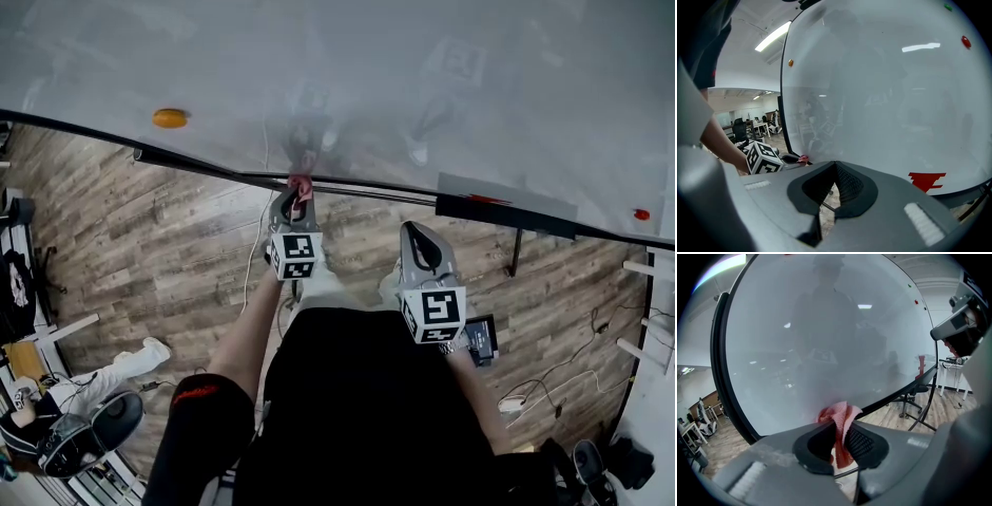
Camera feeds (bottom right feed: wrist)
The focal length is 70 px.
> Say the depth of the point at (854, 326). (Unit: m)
0.099 meters
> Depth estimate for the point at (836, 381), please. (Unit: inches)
4.3 inches
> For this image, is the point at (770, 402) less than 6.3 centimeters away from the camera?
no
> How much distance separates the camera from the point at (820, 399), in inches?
4.2 inches
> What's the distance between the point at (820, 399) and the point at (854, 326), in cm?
12.4 centimeters
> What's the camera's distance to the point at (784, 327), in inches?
2.8 inches
